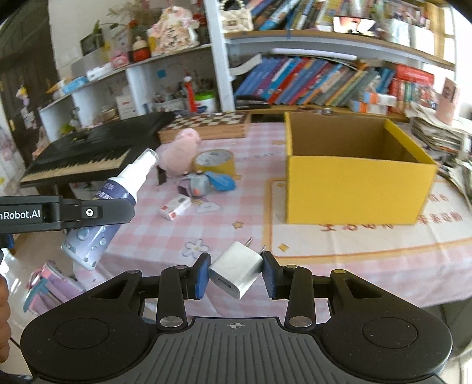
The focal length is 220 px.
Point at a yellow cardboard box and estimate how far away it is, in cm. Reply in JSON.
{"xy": [353, 169], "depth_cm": 25.6}
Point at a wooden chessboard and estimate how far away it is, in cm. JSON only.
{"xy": [225, 124], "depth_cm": 61.4}
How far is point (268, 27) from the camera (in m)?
0.57
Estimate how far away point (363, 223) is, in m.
0.31
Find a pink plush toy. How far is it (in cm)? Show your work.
Position in the image: (179, 154)
Opposite edges: (166, 171), (199, 135)
Size in pixels = sqrt((199 - 166)^2 + (171 - 135)^2) = 49 px
Physical size ≈ 10.6 cm
Depth = focal length * physical size / size in pixels = 220 * 10.6 / 49 = 47.6 cm
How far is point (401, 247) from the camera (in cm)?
26.3
